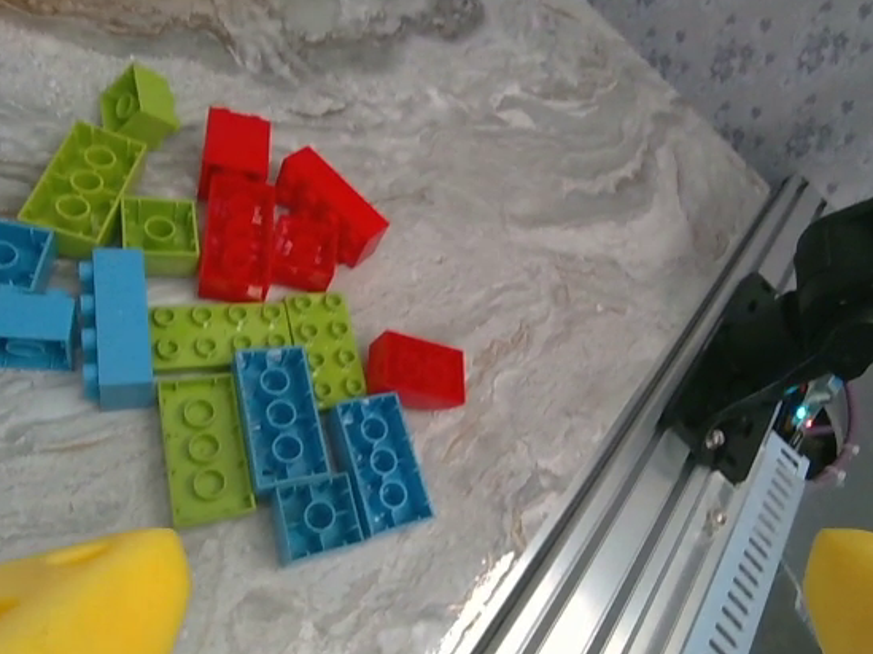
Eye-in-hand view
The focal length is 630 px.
1. In standard image coordinates, where y grows downward, which of the blue brick seen at (282, 428) or the lime brick seen at (73, 201) has the smaller y value?
The lime brick.
2. Which side of the lime brick seen at (73, 201) would I tap, right or left as seen in the image, to move it farther from the blue brick seen at (282, 428)?
Right.
3. If the blue lego seen at (113, 280) is going to bump into the blue brick seen at (282, 428) by moving sideways, it has to move which way in the picture, right or left?
Right.
4. If the photo were flipped upside down, which of the blue lego seen at (113, 280) or the blue brick seen at (282, 428) would end up nearer the bottom edge?
The blue lego.
